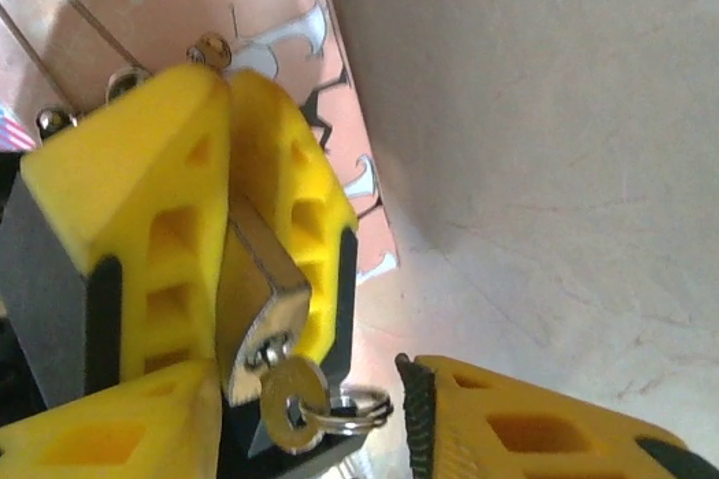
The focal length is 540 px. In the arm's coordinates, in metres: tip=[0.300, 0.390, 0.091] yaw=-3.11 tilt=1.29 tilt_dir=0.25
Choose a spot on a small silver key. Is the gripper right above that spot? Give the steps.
Small silver key: pixel (295, 405)
Going straight down, the gripper lands at: (313, 386)
Gap right in the image ≈ -0.001 m
Gap up in the image ≈ -0.008 m
Image right, in the arm's axes = (cos(yaw), sin(yaw)) = (cos(-3.11), sin(-3.11)) = (-1.000, -0.032)
Image up, in the arm's axes = (-sin(yaw), cos(yaw)) = (0.032, -1.000)
Move = gap right · image right + gap up · image up = -0.001 · (-1.000, -0.032) + (-0.008) · (0.032, -1.000) = (0.001, 0.008) m
Target = tip + move = (0.300, 0.390) + (0.001, 0.008) = (0.301, 0.398) m
Length of the move = √(0.001² + 0.008²) = 0.008 m
Lined up (within 0.02 m)? 0.008 < 0.02, so yes
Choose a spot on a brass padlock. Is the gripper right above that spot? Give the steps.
Brass padlock: pixel (259, 294)
Going straight down, the gripper lands at: (313, 386)
Gap right in the image ≈ -0.009 m
Gap up in the image ≈ 0.016 m
Image right, in the arm's axes = (cos(yaw), sin(yaw)) = (cos(-3.11), sin(-3.11)) = (-1.000, -0.032)
Image up, in the arm's axes = (-sin(yaw), cos(yaw)) = (0.032, -1.000)
Move = gap right · image right + gap up · image up = -0.009 · (-1.000, -0.032) + 0.016 · (0.032, -1.000) = (0.010, -0.016) m
Target = tip + move = (0.300, 0.390) + (0.010, -0.016) = (0.310, 0.374) m
Length of the move = √(0.010² + (-0.016)²) = 0.019 m
Lined up (within 0.02 m)? 0.019 < 0.02, so yes
